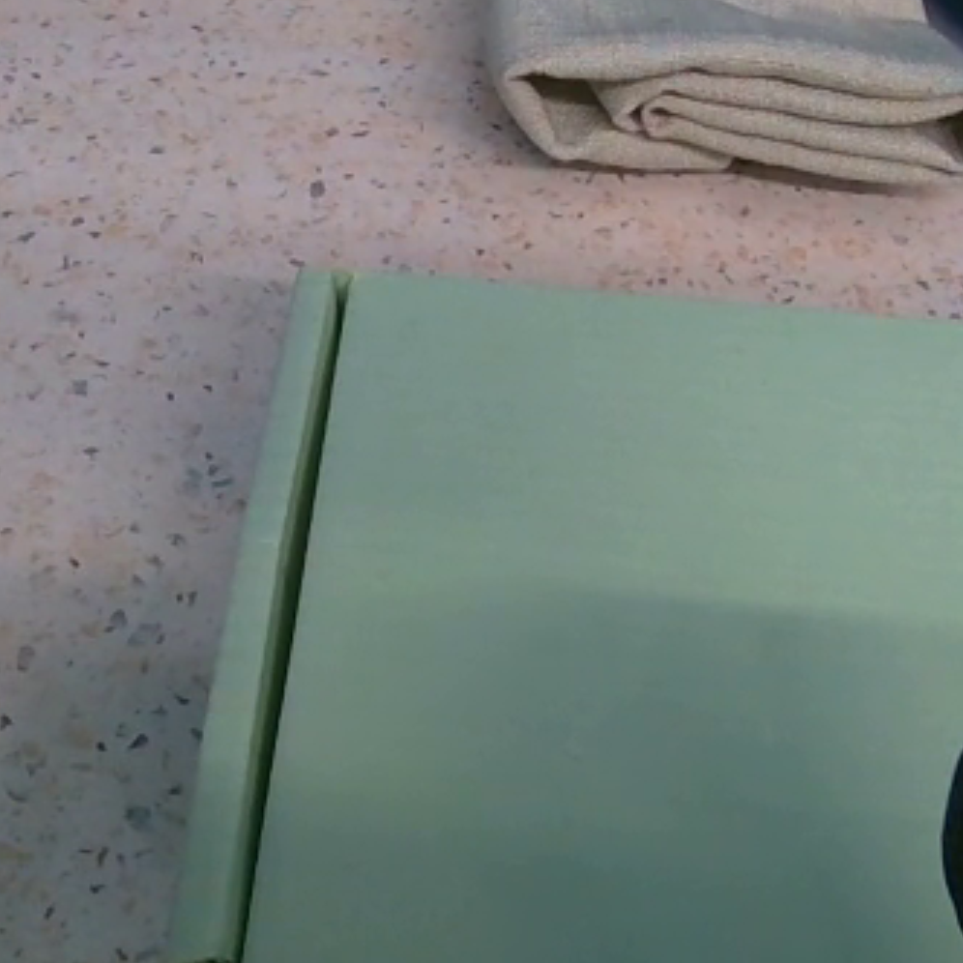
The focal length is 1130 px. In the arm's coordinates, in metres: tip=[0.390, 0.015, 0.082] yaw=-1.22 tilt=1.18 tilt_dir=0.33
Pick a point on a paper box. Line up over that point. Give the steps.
Paper box: pixel (636, 607)
Going straight down, the gripper lands at: (391, 910)
Offset right in the image ≈ 0.029 m
Offset up in the image ≈ 0.036 m
Image right, in the arm's axes = (cos(yaw), sin(yaw)) = (cos(-1.22), sin(-1.22)) = (0.344, -0.939)
Image up, in the arm's axes = (-sin(yaw), cos(yaw)) = (0.939, 0.344)
Move = offset right · image right + offset up · image up = 0.029 · (0.344, -0.939) + 0.036 · (0.939, 0.344) = (0.044, -0.015) m
Target = tip + move = (0.390, 0.015) + (0.044, -0.015) = (0.434, 0.000) m
Distance to move = √(0.044² + (-0.015)²) = 0.046 m
Lined up before moving (within 0.02 m)? 0.046 ≥ 0.02, so no
